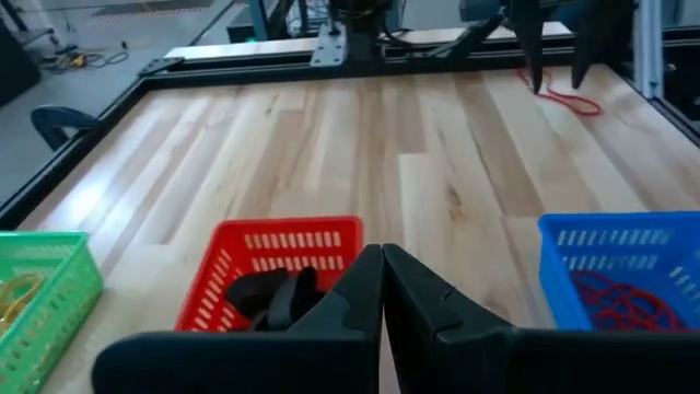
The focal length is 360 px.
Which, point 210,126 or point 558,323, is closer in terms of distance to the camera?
point 558,323

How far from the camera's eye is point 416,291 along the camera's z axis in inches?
2.89

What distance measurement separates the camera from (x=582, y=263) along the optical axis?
0.266 metres

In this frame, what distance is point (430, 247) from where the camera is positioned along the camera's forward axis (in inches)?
12.17

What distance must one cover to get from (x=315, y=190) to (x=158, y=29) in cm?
429.2

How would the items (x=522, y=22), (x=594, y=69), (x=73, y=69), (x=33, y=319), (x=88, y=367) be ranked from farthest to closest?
1. (x=73, y=69)
2. (x=594, y=69)
3. (x=522, y=22)
4. (x=88, y=367)
5. (x=33, y=319)

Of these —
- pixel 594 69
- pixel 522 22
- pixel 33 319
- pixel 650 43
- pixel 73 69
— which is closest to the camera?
pixel 33 319

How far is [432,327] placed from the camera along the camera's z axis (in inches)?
2.37

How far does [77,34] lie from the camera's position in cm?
377.1

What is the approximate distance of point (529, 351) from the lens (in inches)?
1.39

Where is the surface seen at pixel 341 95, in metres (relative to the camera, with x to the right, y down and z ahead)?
(-0.016, -0.154, 0.523)

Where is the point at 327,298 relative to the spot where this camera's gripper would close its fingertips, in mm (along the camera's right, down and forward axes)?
(-15, 0, -39)

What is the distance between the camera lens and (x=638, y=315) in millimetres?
242

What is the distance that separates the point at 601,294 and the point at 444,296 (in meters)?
0.252

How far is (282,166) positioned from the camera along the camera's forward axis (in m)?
0.411

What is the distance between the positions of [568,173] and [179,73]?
1.933 ft

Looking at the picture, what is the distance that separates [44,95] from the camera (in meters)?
2.759

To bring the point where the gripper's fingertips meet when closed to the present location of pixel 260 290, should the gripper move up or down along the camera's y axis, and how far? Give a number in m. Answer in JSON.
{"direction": "down", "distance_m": 0.046}

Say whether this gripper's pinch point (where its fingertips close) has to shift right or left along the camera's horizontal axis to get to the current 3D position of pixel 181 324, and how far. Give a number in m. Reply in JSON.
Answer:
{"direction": "left", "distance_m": 0.114}

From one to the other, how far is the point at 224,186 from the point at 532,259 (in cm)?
31.4

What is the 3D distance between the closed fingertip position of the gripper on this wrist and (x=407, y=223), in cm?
22.6

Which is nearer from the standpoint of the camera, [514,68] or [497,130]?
[497,130]

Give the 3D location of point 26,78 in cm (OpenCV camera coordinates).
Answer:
(-266.2, -99.7, 287.1)

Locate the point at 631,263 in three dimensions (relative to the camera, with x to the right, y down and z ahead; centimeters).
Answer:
(20.9, 4.7, 26.3)

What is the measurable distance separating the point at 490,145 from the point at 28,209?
52.2cm

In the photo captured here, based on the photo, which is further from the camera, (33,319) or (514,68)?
(514,68)

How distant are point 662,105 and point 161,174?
24.28 inches
